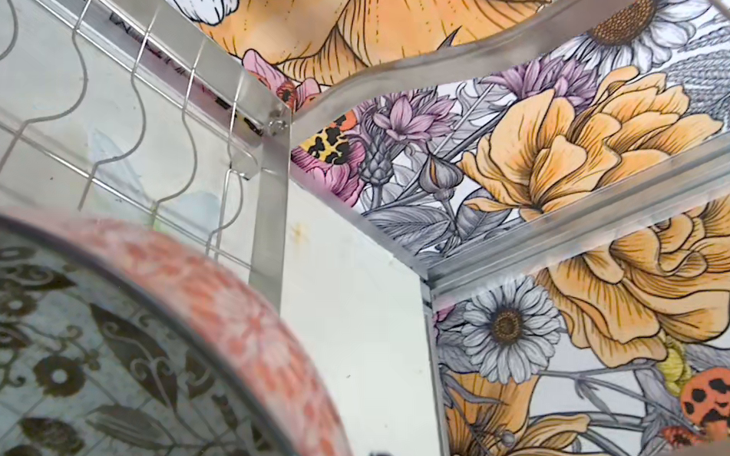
<question>Identify whichever of point x=525, y=180 and point x=597, y=90 lies farther from the camera.</question>
<answer>point x=525, y=180</answer>
<question>Point x=668, y=114 closer than point x=465, y=71?</question>
<answer>no</answer>
<question>Work out which of point x=369, y=108 and point x=493, y=388 is closer to the camera.</question>
<answer>point x=369, y=108</answer>
<question>How far are point x=525, y=180 and point x=493, y=388 from each other? Roughly is fine.</question>
<answer>22cm</answer>
<question>Roughly how far is point x=369, y=108 from point x=465, y=71 in the actual scene? Roughly is fine.</question>
<answer>19cm</answer>
<question>I'd like the distance from the camera to point x=310, y=227. Roughly is fine.</question>
<answer>47cm</answer>
